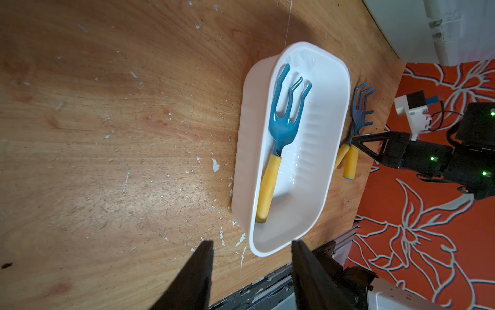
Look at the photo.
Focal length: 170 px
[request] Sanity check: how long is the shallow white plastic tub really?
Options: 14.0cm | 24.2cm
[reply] 24.2cm
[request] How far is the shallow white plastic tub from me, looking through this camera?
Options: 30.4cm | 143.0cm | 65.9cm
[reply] 30.4cm
